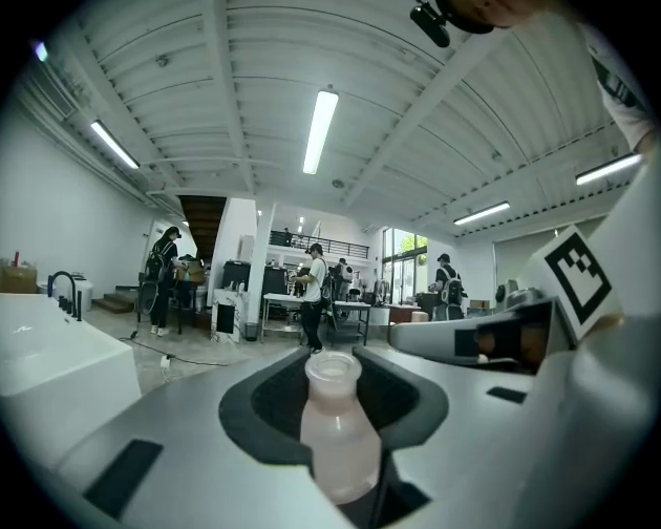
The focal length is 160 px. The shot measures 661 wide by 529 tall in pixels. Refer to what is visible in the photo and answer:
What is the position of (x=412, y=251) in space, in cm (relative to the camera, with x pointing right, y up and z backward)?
(310.1, 50.2, -559.6)

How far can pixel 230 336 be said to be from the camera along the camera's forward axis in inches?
87.59

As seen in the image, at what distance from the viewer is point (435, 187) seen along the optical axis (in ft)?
8.257

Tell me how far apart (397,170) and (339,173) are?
1009 millimetres

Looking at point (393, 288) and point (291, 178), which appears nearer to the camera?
point (291, 178)

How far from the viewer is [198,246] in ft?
14.197

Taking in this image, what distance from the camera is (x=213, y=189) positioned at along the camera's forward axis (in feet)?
9.447

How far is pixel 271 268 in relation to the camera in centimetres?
330.9

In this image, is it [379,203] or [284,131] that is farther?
[379,203]

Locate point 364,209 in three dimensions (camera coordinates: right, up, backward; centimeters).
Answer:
(82.9, 134.5, -371.6)

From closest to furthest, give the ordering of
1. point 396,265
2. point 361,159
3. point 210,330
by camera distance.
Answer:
point 361,159 < point 210,330 < point 396,265

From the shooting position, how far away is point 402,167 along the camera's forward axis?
88.45 inches

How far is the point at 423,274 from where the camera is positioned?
17.764 ft

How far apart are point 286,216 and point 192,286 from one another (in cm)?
376.8

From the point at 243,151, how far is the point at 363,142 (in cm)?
184.5

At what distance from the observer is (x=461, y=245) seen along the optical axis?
4.260 m

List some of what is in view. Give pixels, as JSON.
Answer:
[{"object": "small pale pink bottle", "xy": [336, 443]}]

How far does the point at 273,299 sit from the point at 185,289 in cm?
181.0
